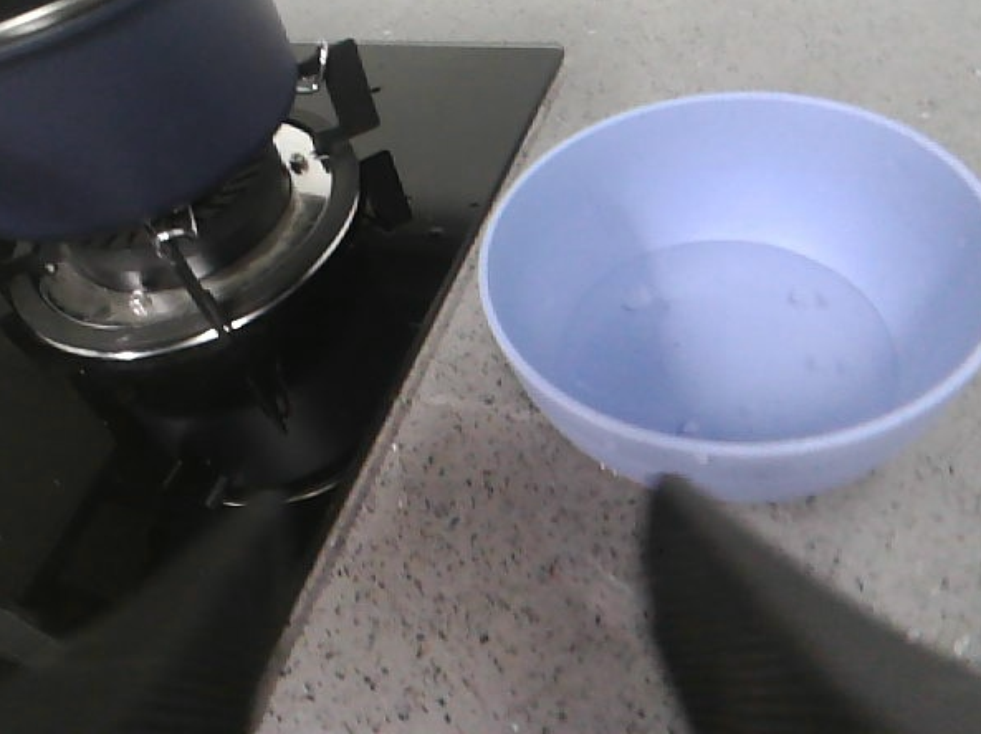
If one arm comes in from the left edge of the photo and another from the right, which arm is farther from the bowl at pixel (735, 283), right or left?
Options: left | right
left
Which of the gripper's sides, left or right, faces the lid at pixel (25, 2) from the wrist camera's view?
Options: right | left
left
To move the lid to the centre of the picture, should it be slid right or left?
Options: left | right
right
